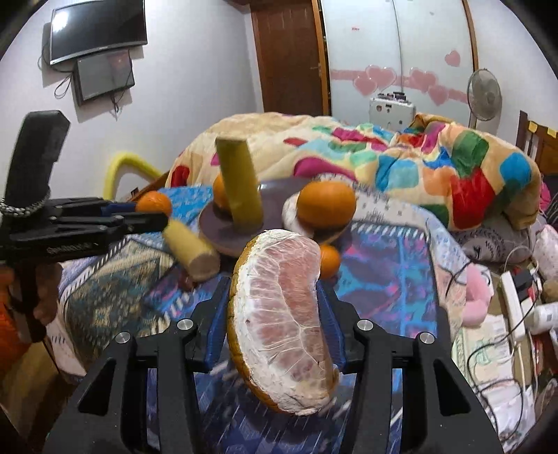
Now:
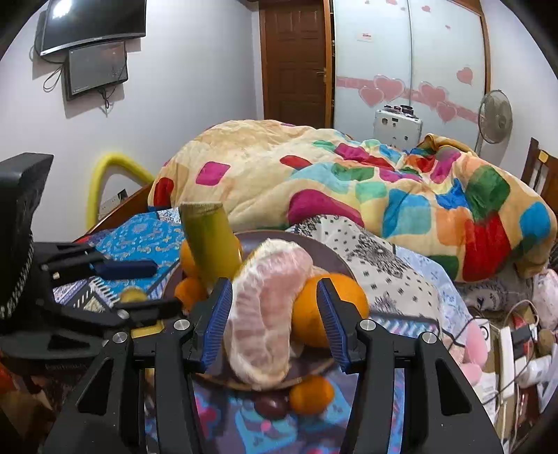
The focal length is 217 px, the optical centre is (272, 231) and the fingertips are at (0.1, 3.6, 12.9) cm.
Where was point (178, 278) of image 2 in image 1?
[208, 211]
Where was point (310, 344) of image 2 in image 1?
[318, 227]
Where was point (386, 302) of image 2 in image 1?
[375, 215]
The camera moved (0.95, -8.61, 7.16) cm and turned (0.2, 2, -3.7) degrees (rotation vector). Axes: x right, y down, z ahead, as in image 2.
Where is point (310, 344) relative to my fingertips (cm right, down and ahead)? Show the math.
Match in image 1: (318, 227)
Lens distortion: too large to triangulate
Depth ≈ 14.4 cm
Right of the camera ≈ 2.8 cm
Down from the camera ≈ 8.4 cm
Offset = (right, down, depth) - fingertips = (2.8, 8.4, 14.4) - (0.1, 3.6, 12.9) = (2.7, 4.8, 1.5) cm
If I closed now, would that point be between the fingertips? no
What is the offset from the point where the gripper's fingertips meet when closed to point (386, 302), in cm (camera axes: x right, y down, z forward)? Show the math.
Match in image 1: (375, 215)
Lens distortion: too large to triangulate
Depth ≈ 19.5 cm
Right of the camera ≈ 11.9 cm
Down from the camera ≈ 7.4 cm
Offset = (right, down, depth) - fingertips = (11.9, 7.4, 19.5) - (0.1, 3.6, 12.9) = (11.8, 3.8, 6.6) cm
If I closed now, would that point be between the fingertips? no
